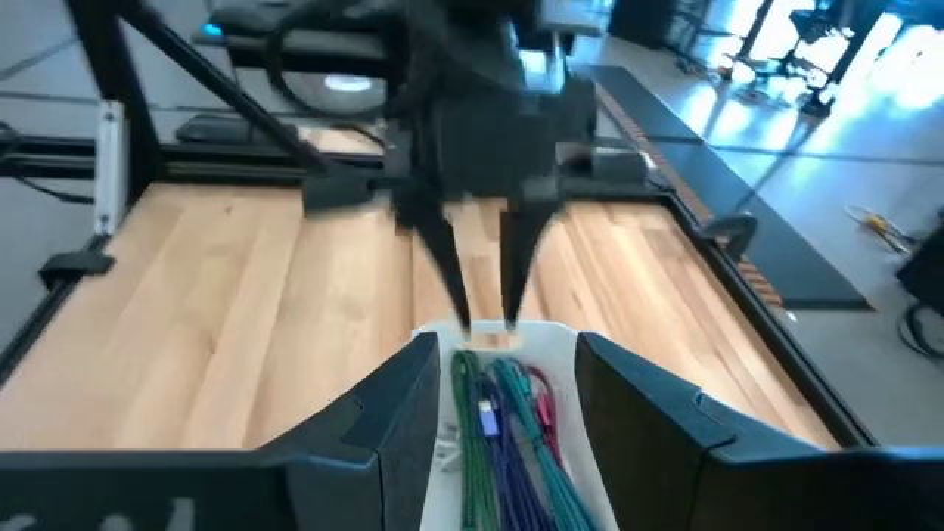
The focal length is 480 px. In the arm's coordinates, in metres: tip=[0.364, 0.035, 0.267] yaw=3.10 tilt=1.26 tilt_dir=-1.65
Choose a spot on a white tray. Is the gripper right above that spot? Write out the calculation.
White tray: pixel (546, 338)
Where the gripper would land: below the image
Error right in the image ≈ 0.079 m
Error up in the image ≈ 0.202 m
Image right, in the arm's axes = (cos(yaw), sin(yaw)) = (cos(3.10), sin(3.10)) = (-0.999, 0.042)
Image up, in the arm's axes = (-sin(yaw), cos(yaw)) = (-0.042, -0.999)
Move = error right × image right + error up × image up = 0.079 × (-0.999, 0.042) + 0.202 × (-0.042, -0.999) = (-0.087, -0.198) m
New position = tip + move = (0.364, 0.035) + (-0.087, -0.198) = (0.277, -0.163) m
Distance to move = √((-0.087)² + (-0.198)²) = 0.216 m
Lined up (within 0.02 m)? 0.216 ≥ 0.02, so no
